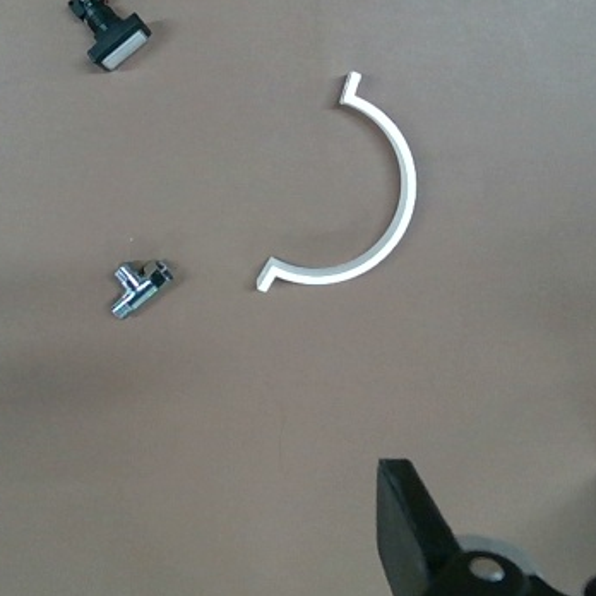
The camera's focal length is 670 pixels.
Estimate depth: the curved strip at (276, 269).
~0.559 m
Gripper needs to go left or right to reach the curved strip at (276, 269)?
right
